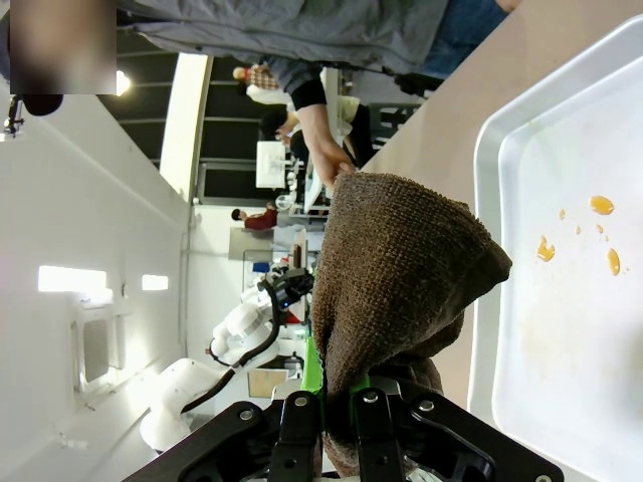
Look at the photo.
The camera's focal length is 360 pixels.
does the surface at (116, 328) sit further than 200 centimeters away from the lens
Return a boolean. true
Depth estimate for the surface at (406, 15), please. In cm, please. 46.0 centimeters.
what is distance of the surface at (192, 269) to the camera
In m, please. 5.681 meters, roughly.
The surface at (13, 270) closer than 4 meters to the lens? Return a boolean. true
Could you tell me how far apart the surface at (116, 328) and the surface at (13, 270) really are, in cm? Close to 157.9 centimeters.
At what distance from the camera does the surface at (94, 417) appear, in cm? I'd say 228.2 centimeters.
